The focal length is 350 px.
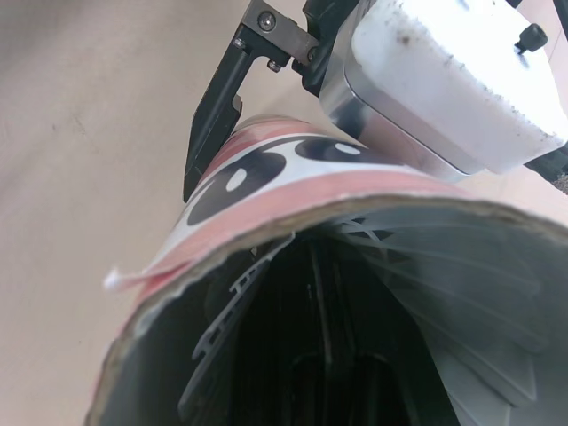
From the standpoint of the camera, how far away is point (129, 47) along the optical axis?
18.3 centimetres

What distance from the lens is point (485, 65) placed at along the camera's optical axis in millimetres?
63

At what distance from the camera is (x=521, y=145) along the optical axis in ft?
0.219

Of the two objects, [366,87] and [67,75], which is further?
[67,75]

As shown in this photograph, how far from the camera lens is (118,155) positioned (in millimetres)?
180

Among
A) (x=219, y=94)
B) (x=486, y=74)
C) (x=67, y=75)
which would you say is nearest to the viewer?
(x=486, y=74)

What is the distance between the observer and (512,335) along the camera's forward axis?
69 mm

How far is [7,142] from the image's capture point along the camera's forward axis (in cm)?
16.1

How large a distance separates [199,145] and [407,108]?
3.32 inches

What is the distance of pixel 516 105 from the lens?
0.064 metres

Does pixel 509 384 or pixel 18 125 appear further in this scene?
pixel 18 125

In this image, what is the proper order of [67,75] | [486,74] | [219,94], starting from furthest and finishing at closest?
[67,75], [219,94], [486,74]

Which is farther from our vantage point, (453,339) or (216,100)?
(216,100)

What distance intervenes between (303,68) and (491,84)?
0.072 meters

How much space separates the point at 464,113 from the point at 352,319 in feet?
0.146

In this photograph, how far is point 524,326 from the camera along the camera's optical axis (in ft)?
0.219

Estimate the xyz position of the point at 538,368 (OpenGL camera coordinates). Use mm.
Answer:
(48, -29, -65)

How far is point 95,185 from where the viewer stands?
0.175m

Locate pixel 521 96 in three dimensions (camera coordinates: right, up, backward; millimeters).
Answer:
(44, 22, -64)

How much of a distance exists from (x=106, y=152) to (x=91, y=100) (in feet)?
0.089

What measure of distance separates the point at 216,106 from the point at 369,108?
2.74 inches

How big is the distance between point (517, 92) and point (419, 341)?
0.049 metres

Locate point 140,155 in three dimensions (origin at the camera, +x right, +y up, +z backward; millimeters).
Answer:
(-77, 31, -183)
